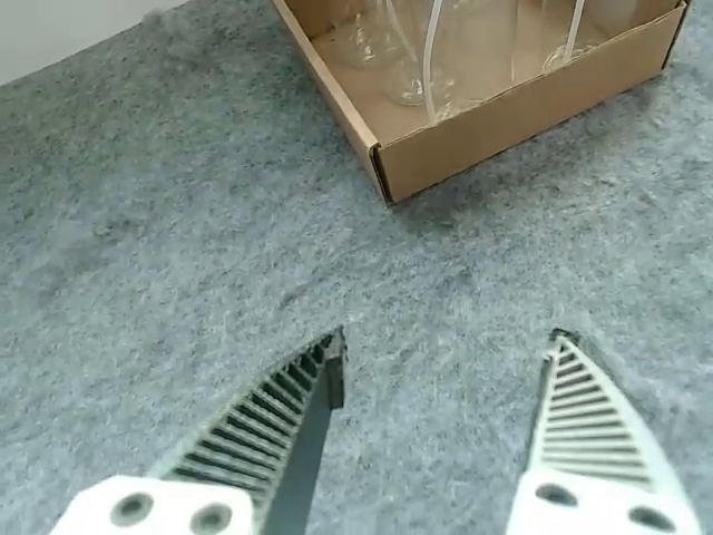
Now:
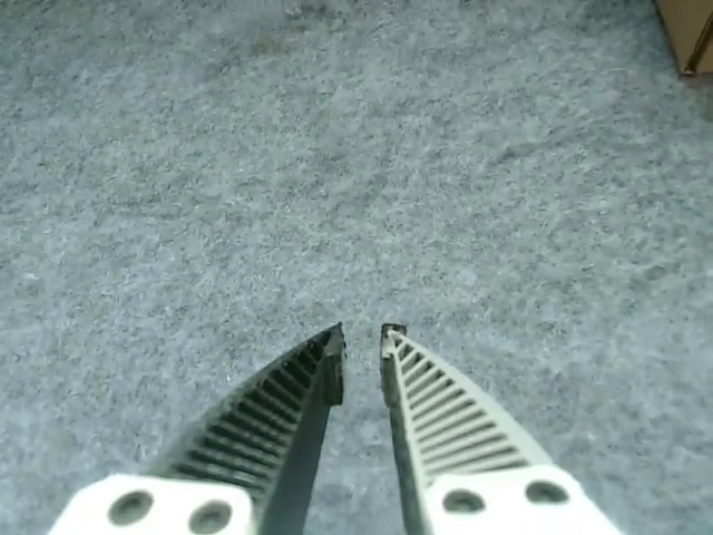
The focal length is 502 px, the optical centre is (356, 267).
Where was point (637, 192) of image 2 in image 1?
[380, 299]
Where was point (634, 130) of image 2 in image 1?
[368, 254]
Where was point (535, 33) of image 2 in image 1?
[287, 200]
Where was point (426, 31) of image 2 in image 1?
[208, 219]
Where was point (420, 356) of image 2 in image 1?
hidden
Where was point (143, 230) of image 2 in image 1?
[9, 458]
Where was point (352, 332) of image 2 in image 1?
hidden
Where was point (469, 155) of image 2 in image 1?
[262, 307]
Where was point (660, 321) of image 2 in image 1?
[416, 390]
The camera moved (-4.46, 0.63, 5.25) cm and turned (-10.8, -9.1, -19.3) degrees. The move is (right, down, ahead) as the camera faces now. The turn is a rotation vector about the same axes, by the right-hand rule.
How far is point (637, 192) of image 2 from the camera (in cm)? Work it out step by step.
Match in image 1: (380, 299)
Lens distortion: small
Without the rotation = (380, 299) rotated by (10.8, 9.1, 19.3) degrees = (464, 225)
Parallax in x = 464 - 637 = -173 px
Pixels from centre = 464 - 356 = 108 px
Depth = (focal length × move right - pixels from centre × move ahead) / parallax = (502 × (-4.46) - 108 × 5.25) / (-173) = (-2238.92 - 567) / (-173) = -2805.92 / (-173) = 16.2 cm
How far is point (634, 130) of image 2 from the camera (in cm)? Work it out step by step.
Match in image 1: (368, 254)
Lens distortion: small
Without the rotation = (368, 254) rotated by (10.8, 9.1, 19.3) degrees = (469, 177)
Parallax in x = 469 - 634 = -165 px
Pixels from centre = 469 - 356 = 113 px
Depth = (focal length × move right - pixels from centre × move ahead) / parallax = (502 × (-4.46) - 113 × 5.25) / (-165) = (-2238.92 - 593.25) / (-165) = -2832.17 / (-165) = 17.2 cm
